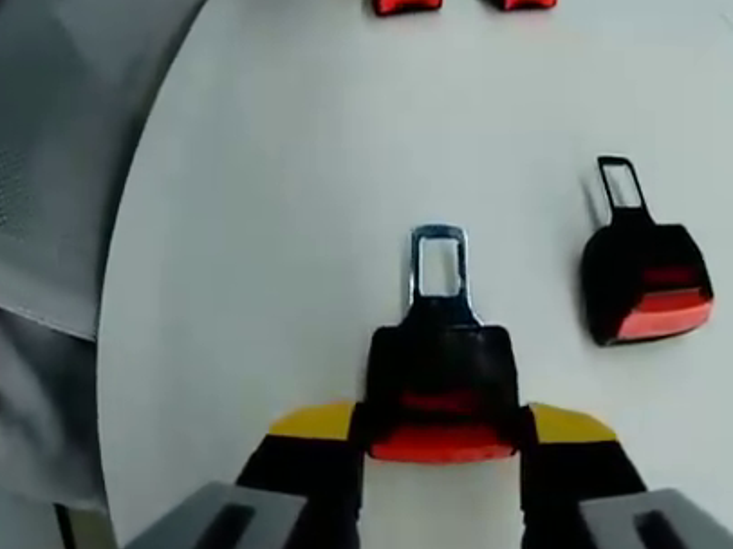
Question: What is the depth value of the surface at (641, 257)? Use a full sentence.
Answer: The surface at (641, 257) has a depth from the camera of 11.2 centimeters.

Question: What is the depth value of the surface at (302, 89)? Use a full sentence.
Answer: The surface at (302, 89) has a depth from the camera of 20.8 centimeters.

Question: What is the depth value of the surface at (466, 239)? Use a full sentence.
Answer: The surface at (466, 239) has a depth from the camera of 15.6 centimeters.

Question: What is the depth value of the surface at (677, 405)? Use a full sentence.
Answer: The surface at (677, 405) has a depth from the camera of 11.3 centimeters.

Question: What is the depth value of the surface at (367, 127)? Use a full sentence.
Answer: The surface at (367, 127) has a depth from the camera of 18.8 centimeters.

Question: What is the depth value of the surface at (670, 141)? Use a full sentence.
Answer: The surface at (670, 141) has a depth from the camera of 15.9 centimeters.

